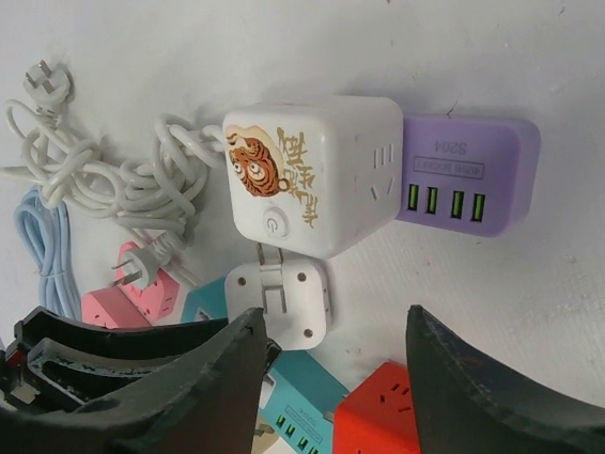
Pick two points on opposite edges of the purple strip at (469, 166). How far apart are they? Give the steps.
True size ≈ 4.8 cm
Edge pixels: (465, 232), (473, 118)
Apparent size = sqrt((473 - 465)^2 + (232 - 118)^2) = 114 px
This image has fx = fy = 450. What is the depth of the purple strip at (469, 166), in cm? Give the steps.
Distance = focal length * true size / apparent size = 450 * 4.8 / 114 = 18.9 cm
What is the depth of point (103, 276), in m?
0.471
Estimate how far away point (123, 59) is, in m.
0.355
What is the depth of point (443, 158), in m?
0.197
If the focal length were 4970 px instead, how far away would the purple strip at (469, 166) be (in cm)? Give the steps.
Distance = focal length * true size / apparent size = 4970 * 4.8 / 114 = 209.3 cm
